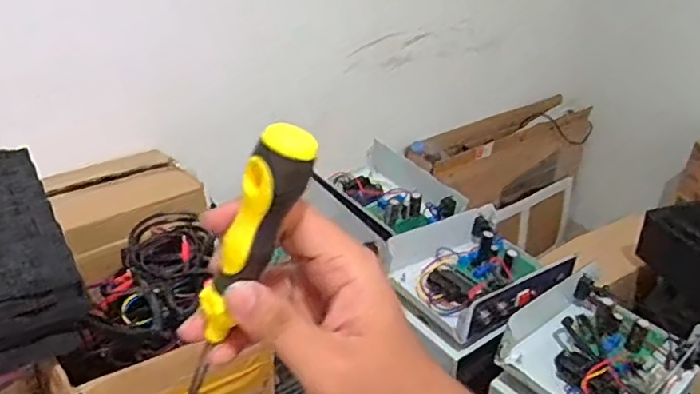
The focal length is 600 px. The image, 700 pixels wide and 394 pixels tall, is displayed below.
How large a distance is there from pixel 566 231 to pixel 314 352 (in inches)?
82.21

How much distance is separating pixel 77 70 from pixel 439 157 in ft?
3.190

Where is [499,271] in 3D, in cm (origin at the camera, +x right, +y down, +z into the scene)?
(18.9, 9.4, 75.0)

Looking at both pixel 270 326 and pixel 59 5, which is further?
pixel 59 5

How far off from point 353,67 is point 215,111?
40.3 cm

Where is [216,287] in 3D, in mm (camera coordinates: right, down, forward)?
(-65, 44, 293)

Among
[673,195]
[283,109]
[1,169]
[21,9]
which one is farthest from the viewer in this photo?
[673,195]

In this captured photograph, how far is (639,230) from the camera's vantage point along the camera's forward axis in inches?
36.12

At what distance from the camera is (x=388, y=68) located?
157.7 centimetres

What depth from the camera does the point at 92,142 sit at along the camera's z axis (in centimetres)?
151.5

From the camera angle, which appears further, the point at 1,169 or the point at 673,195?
the point at 673,195

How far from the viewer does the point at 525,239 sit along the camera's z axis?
2136 mm

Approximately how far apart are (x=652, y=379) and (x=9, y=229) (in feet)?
2.074

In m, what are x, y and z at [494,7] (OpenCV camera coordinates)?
(0.415, -0.543, 1.705)

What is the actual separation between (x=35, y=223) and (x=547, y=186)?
1.780 m

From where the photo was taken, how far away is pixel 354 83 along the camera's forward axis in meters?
1.603

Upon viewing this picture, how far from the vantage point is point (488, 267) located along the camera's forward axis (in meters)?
0.761

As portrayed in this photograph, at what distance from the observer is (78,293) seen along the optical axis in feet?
1.723

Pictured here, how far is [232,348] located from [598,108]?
6.289 ft

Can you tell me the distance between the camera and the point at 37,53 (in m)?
1.342

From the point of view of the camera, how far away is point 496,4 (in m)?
1.684

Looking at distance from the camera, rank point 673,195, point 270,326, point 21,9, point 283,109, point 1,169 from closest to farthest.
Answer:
point 270,326 < point 1,169 < point 21,9 < point 283,109 < point 673,195

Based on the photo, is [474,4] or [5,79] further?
[474,4]
